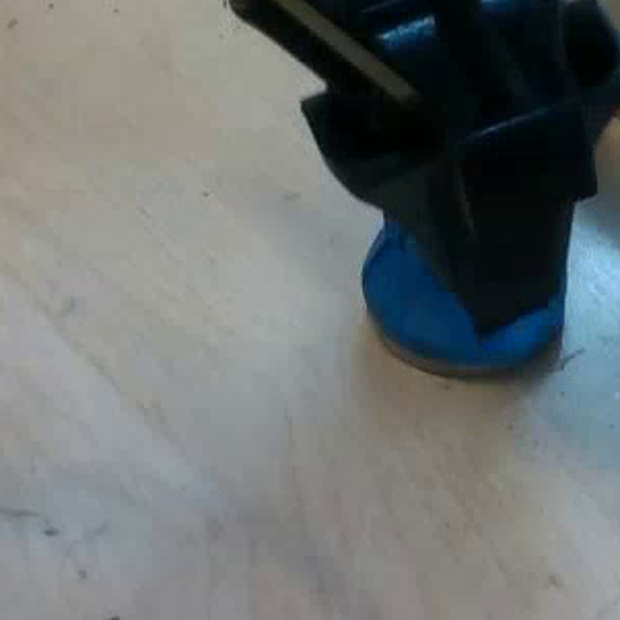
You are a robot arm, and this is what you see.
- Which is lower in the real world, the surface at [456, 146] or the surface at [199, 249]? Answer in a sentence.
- It's the surface at [199, 249].
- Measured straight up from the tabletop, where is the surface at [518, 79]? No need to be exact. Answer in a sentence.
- Its height is 117 millimetres.
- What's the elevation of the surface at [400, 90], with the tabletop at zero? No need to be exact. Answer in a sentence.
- Its height is 110 millimetres.
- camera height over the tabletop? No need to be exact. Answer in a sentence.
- It's 238 millimetres up.
